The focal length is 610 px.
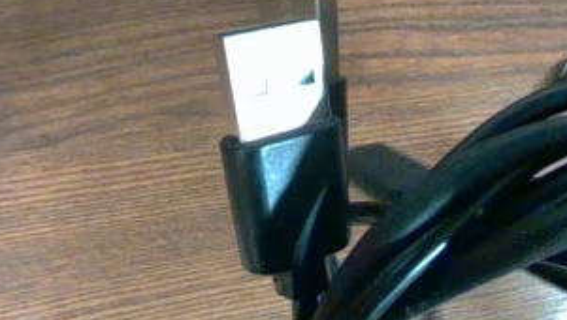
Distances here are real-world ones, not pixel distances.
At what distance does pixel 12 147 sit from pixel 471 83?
0.18 meters

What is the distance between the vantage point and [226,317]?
240mm

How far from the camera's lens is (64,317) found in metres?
0.23

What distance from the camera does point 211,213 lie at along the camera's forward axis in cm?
23.8

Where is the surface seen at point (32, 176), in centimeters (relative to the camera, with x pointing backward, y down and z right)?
(-22.6, 0.6, -8.9)

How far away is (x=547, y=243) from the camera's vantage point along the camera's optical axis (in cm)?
7.2

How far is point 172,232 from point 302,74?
0.538 feet

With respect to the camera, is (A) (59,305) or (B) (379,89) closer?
(A) (59,305)

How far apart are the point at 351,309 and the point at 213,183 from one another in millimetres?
161

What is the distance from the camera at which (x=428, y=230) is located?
79 mm

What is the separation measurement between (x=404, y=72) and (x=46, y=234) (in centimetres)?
15.2

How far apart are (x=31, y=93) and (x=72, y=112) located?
0.01 m

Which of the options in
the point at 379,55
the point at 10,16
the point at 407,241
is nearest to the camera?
the point at 407,241

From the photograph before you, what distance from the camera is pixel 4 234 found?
0.22m

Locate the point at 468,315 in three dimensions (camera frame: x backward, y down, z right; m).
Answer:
(-0.260, 0.067, 0.080)

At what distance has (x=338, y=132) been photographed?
3.38 inches

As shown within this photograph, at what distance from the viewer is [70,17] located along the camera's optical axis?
228 mm

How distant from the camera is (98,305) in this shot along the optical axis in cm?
23.1

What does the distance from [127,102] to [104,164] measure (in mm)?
24

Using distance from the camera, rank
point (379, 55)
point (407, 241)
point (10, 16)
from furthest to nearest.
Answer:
point (379, 55)
point (10, 16)
point (407, 241)

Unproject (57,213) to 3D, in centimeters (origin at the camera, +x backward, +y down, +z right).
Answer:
(-22.8, 1.9, -8.1)

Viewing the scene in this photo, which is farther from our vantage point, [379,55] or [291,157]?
[379,55]

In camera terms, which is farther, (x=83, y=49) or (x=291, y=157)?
(x=83, y=49)
